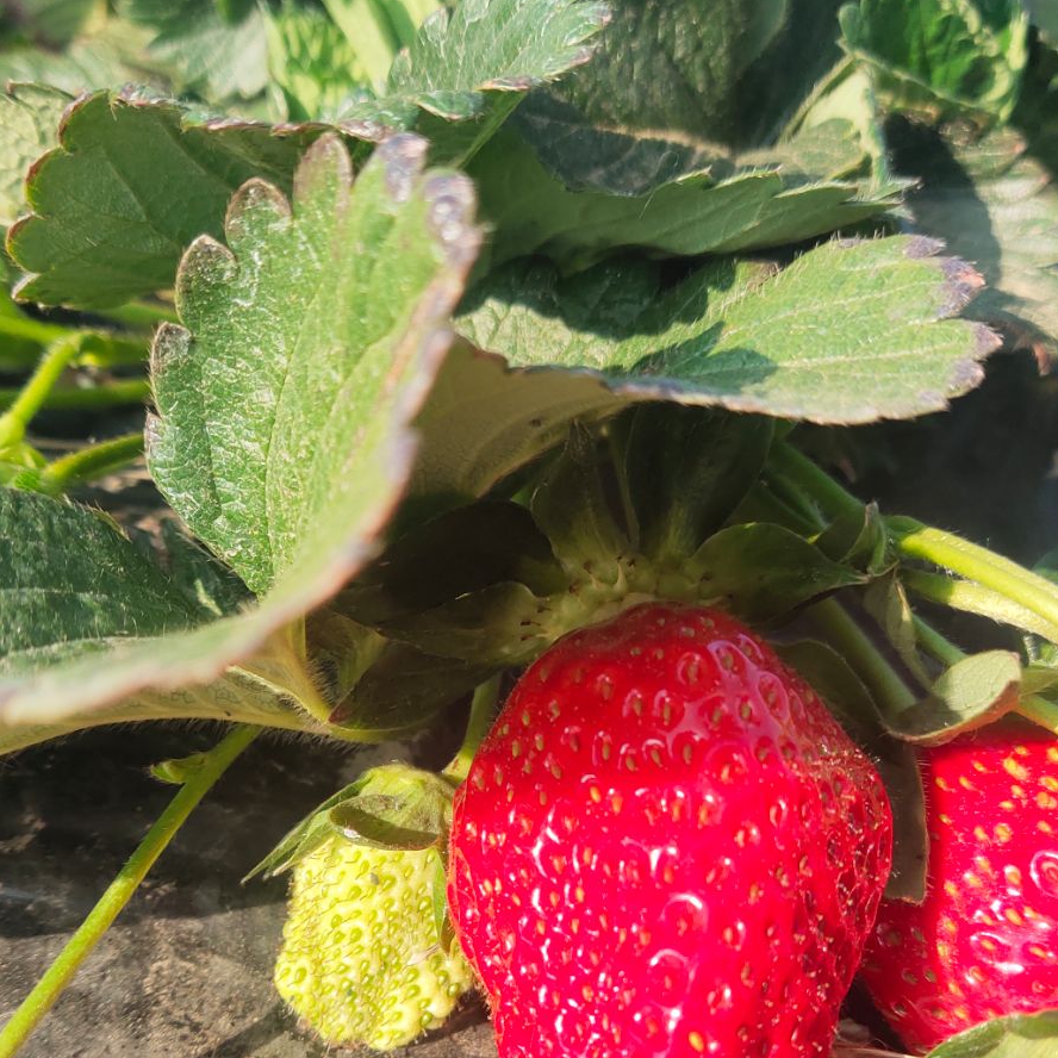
Prompt: will need to grip the yellow-green unripe berry at [369, 945], how wide is it
Use meters. Just the number.
Response: 0.015

Prompt: Work out how far the fruit stalk at [80, 947] is from the camera's viewpoint. Use meters. Just the number.
Response: 0.136

